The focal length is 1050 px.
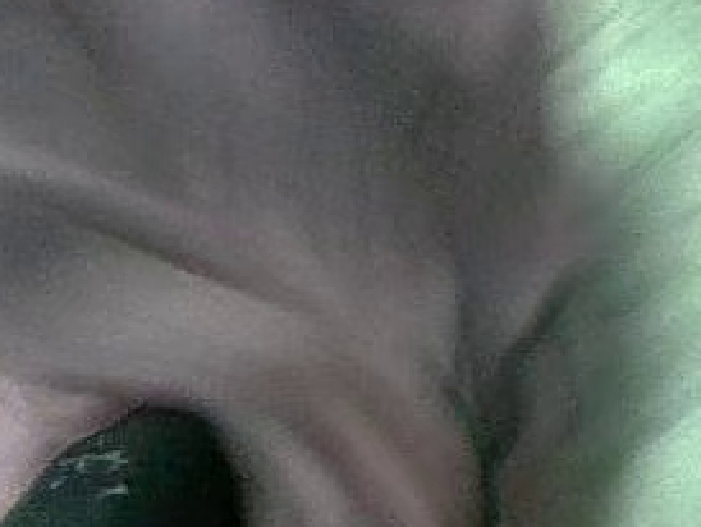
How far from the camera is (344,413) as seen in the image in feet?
0.309

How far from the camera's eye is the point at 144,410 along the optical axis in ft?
0.284

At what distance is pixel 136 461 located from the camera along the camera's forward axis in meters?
0.080

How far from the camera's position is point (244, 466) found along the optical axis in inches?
3.39

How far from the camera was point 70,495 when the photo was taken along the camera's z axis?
0.251ft

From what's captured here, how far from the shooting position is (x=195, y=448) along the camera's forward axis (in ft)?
0.274

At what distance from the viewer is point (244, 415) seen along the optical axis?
0.299 ft
